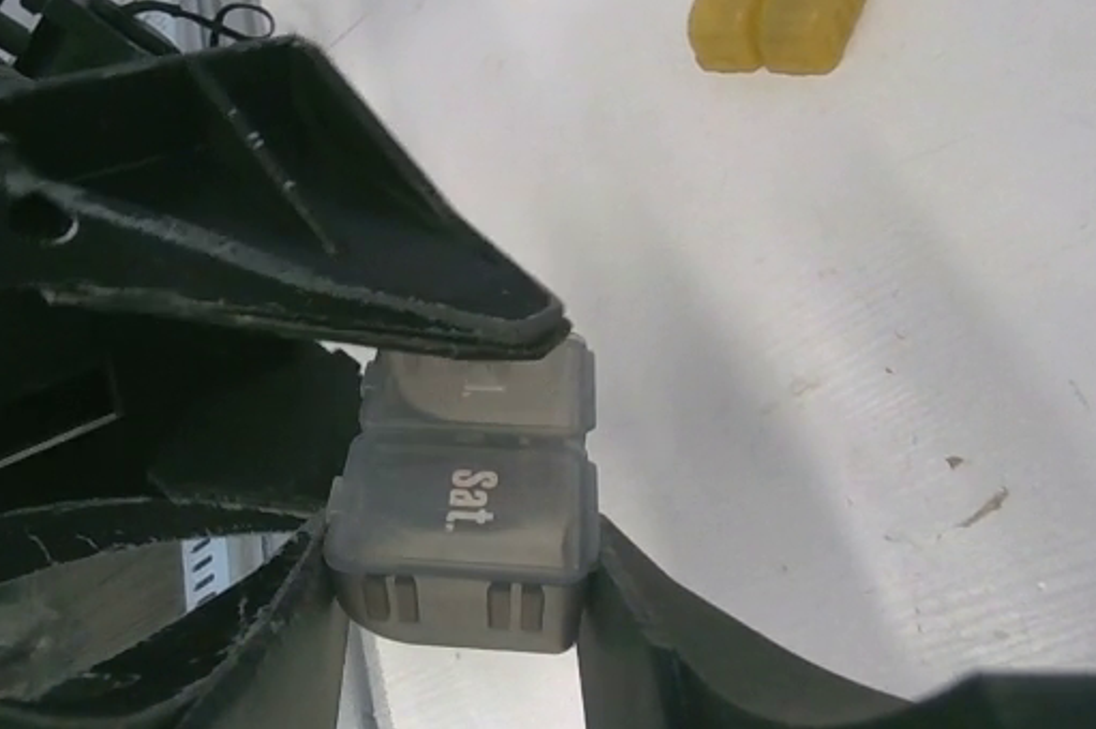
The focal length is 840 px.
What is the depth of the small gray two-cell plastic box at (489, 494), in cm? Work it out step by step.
Physical size ≈ 4.1 cm
Endpoints: (333, 494), (597, 494)
Size in pixels = 597 - 333 = 264 px
Depth = focal length * physical size / size in pixels = 840 * 4.1 / 264 = 13.0 cm
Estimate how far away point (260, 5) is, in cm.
58.1
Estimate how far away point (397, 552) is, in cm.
12.1
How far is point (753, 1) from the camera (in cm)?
30.9
